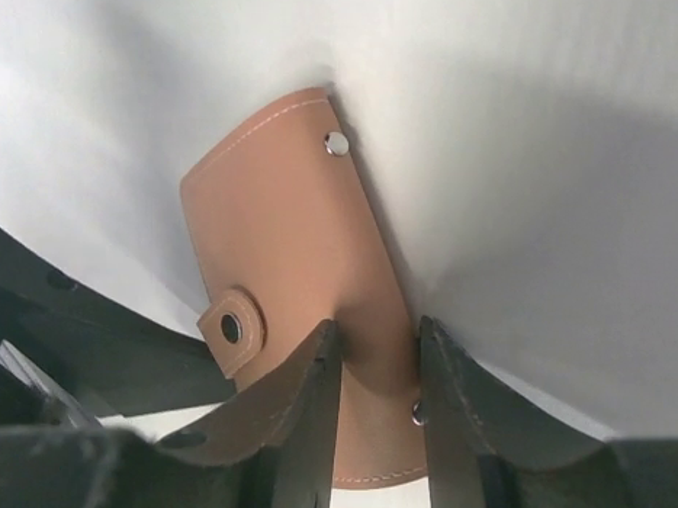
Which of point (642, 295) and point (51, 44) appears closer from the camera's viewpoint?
point (642, 295)

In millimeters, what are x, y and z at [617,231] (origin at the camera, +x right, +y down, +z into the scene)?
(54, -4, 105)

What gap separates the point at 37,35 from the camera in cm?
28.4

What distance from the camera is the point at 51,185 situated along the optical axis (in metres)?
0.33

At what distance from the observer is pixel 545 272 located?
0.12 metres

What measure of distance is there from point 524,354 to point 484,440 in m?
0.06

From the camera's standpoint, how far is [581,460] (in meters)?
0.04

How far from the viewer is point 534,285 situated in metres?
0.12

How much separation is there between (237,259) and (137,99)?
0.10m

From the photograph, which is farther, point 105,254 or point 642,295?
point 105,254

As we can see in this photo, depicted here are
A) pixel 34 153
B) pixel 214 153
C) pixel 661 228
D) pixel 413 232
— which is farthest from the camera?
pixel 34 153

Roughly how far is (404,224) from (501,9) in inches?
2.19

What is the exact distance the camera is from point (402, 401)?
0.14m

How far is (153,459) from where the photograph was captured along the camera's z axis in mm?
39

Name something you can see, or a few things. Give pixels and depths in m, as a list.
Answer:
- card holder (283, 221): 0.152 m

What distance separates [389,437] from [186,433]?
7.9cm

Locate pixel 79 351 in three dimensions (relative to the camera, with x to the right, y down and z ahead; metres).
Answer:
(-0.085, 0.032, 0.193)

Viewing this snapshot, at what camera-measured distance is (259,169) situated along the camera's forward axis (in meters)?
0.15
